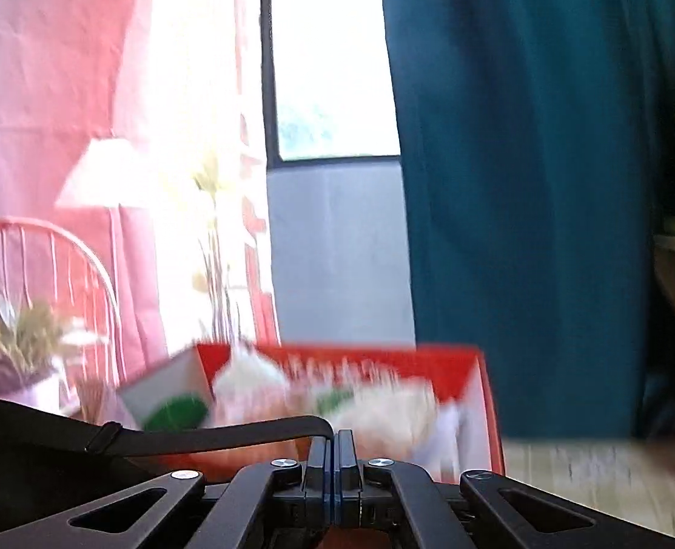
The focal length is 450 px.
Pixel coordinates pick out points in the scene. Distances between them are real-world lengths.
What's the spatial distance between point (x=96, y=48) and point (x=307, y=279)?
1608 mm
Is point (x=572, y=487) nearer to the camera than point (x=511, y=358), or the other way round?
point (x=572, y=487)
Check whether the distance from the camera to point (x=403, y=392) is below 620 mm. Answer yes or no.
yes
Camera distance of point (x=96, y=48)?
653 mm
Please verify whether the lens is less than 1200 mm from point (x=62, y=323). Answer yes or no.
yes
